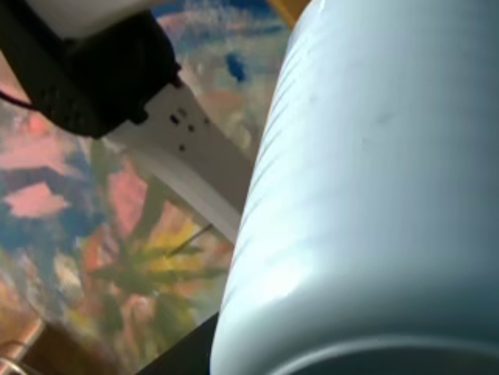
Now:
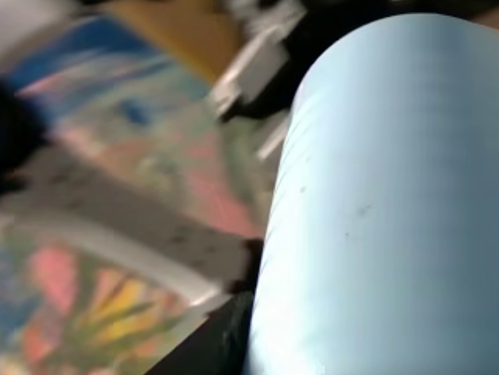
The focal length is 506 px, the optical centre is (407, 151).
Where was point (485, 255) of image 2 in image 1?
moved
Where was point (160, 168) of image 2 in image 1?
[246, 126]
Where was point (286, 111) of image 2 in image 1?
hidden
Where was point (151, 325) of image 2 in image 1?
[196, 269]
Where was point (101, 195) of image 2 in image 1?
[206, 145]
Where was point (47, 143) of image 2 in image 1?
[171, 84]
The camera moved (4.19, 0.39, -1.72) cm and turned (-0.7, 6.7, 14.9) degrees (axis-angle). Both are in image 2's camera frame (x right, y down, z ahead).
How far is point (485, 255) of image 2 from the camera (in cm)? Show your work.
In image 1: it moved, so can't triangulate
Depth by eye: about 7.5 cm
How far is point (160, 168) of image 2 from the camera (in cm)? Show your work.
In image 1: (246, 126)
Lens distortion: small
Corrected for the turn = (246, 126) rotated by (0.7, -6.7, -14.9) degrees = (177, 171)
Parallax in x = 177 - 160 = 17 px
Pixels from centre = 177 - 407 = -230 px
Depth = (focal length * move right - pixels from centre * move ahead) / parallax = (506 * 4.19 - (-230) * (-1.72)) / 17 = (2120.14 - 395.6) / 17 = 1724.54 / 17 = 101.4 cm
